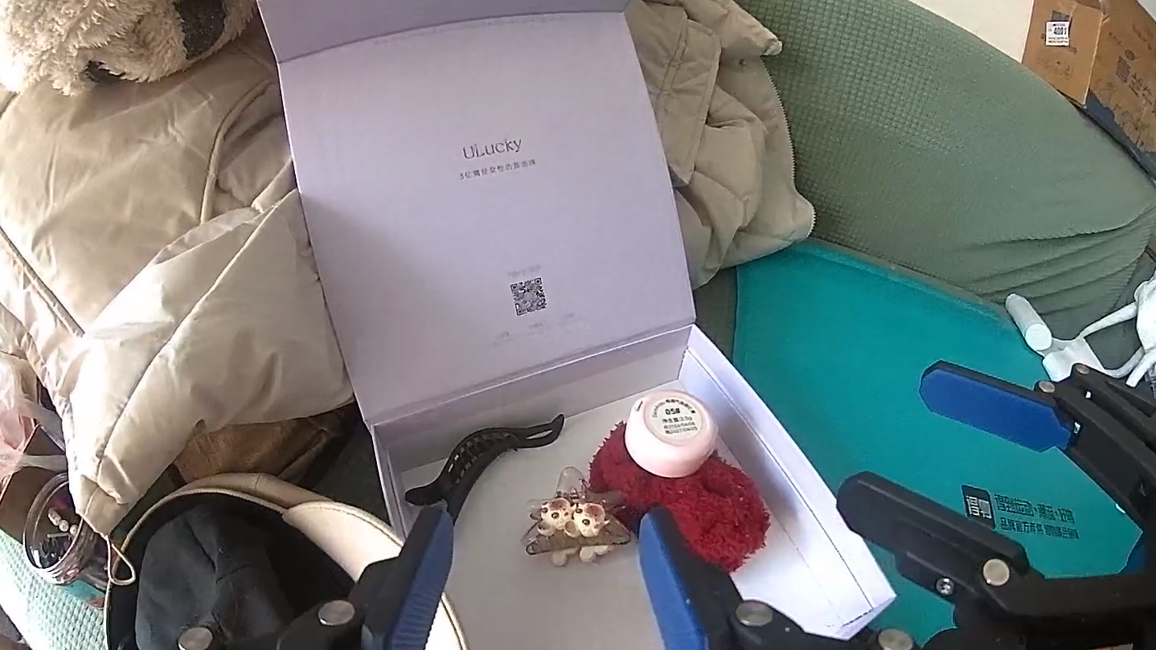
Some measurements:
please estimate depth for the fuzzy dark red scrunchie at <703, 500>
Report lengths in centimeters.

Estimated at 24.6 cm.

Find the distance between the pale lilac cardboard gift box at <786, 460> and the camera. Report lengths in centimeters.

Its depth is about 26.9 cm.

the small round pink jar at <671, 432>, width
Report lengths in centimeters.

The small round pink jar at <671, 432>: about 5.0 cm.

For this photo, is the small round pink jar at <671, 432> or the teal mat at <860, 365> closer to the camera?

I'd say the small round pink jar.

